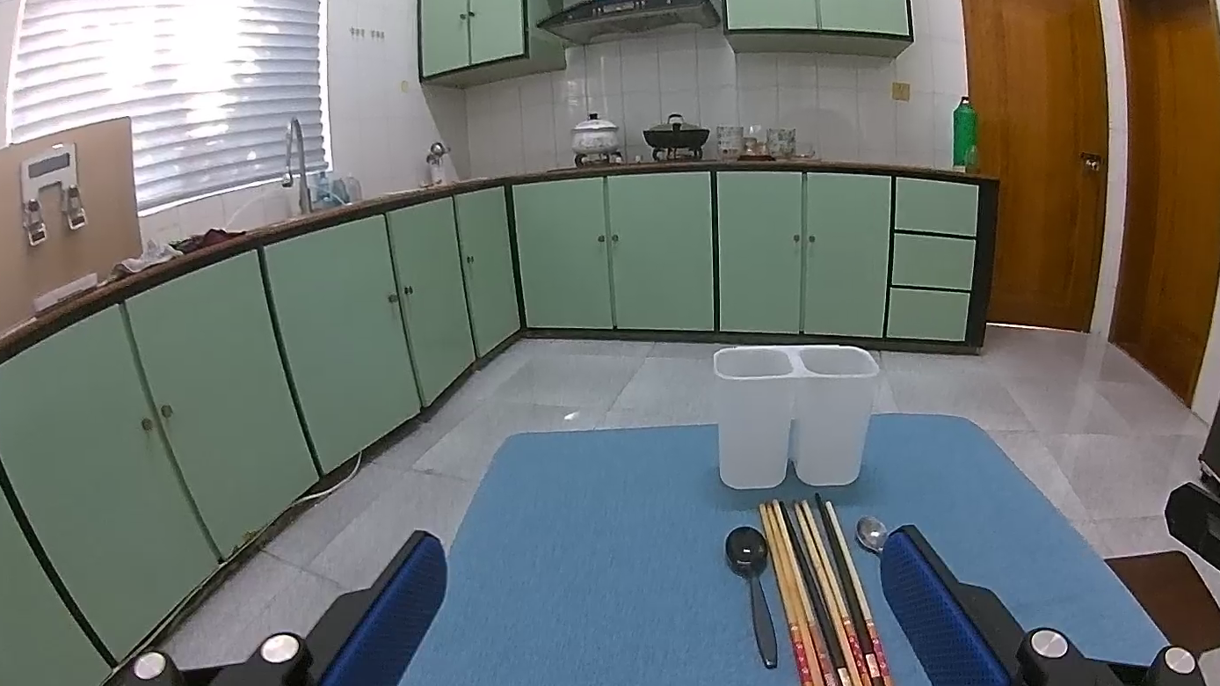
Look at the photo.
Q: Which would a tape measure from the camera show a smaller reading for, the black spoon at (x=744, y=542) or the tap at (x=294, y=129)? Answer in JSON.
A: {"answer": "the black spoon"}
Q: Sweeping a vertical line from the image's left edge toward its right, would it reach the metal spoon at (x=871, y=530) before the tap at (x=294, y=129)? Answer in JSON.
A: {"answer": "no"}
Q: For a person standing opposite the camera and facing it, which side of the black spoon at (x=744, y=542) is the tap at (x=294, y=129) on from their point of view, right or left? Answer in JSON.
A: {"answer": "right"}
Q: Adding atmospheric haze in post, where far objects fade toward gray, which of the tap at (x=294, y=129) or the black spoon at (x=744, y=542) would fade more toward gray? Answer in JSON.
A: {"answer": "the tap"}
